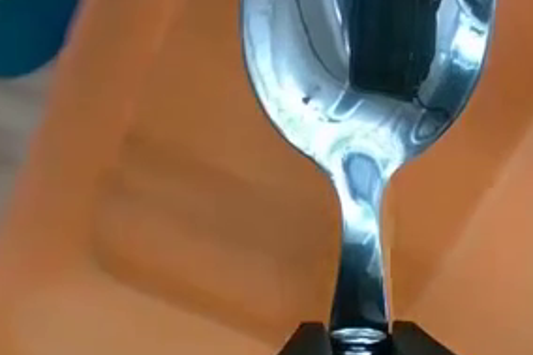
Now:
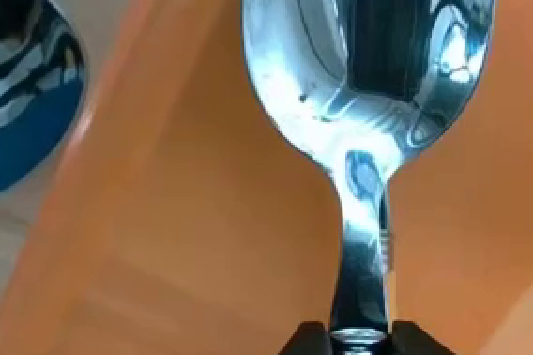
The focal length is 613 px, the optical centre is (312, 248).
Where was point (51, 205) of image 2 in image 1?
[83, 86]
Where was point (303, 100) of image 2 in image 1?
moved
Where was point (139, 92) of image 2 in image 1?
out of view
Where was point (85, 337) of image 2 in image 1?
[115, 209]
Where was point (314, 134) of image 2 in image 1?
moved
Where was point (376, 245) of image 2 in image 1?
moved
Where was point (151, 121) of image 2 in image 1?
[166, 6]
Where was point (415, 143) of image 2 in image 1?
moved
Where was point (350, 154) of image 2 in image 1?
moved
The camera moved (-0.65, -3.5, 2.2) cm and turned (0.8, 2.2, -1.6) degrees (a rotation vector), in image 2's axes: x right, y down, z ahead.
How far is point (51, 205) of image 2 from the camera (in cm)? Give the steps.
Match in image 1: (83, 86)
Lens distortion: small
Without the rotation = (83, 86) rotated by (-0.8, -2.2, 1.6) degrees = (61, 86)
Shift in y = 86 - 205 = -119 px
Pixels from centre = 86 - 248 = -162 px
Depth = (focal length * move down - pixels from centre * move ahead) / shift = (613 * (-3.5) - (-162) * 2.2) / (-119) = (-2145.5 - (-356.4)) / (-119) = -1789.1 / (-119) = 15.0 cm
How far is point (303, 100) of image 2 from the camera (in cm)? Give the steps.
Match in image 1: it moved, so can't triangulate
Estimated depth ~ 10.1 cm
